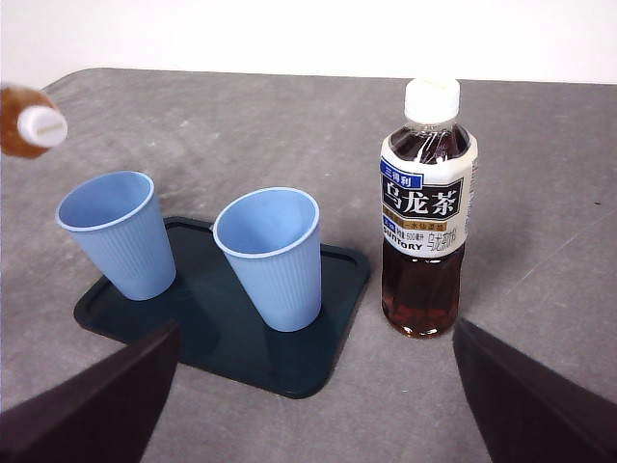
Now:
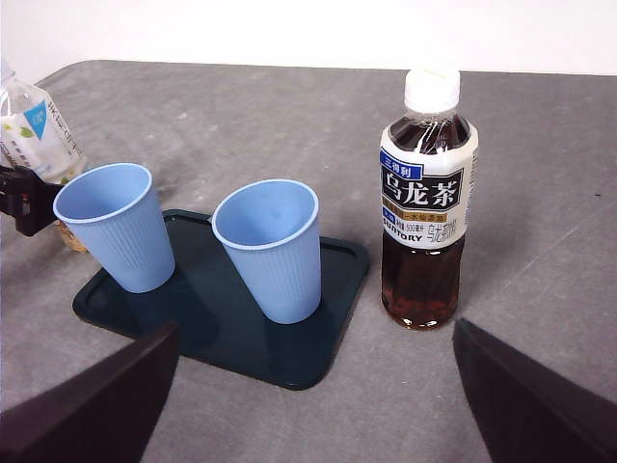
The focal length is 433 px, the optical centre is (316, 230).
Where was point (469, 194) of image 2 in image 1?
[468, 203]
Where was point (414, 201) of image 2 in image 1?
[414, 210]
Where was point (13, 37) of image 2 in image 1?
[16, 45]
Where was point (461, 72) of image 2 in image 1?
[461, 81]
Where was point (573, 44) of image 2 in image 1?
[572, 53]
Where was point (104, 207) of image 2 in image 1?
[106, 215]
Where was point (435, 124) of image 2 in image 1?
[434, 135]
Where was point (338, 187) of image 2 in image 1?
[339, 195]
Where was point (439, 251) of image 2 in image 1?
[439, 259]
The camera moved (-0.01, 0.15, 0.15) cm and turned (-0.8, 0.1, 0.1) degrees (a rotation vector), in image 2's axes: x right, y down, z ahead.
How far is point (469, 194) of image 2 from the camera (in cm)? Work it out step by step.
Match in image 1: (468, 203)
Lens distortion: small
Corrected for the turn = (468, 203) rotated by (0.8, -0.1, -0.1) degrees = (467, 197)
Parallax in y = 197 - 194 = 3 px, too small to triangulate
Depth by eye ≈ 28.0 cm
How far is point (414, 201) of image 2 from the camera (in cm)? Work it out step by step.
Match in image 1: (414, 210)
Lens distortion: small
Corrected for the turn = (414, 210) rotated by (0.8, -0.1, -0.1) degrees = (413, 204)
Parallax in y = 204 - 201 = 3 px, too small to triangulate
Depth by eye ≈ 27.4 cm
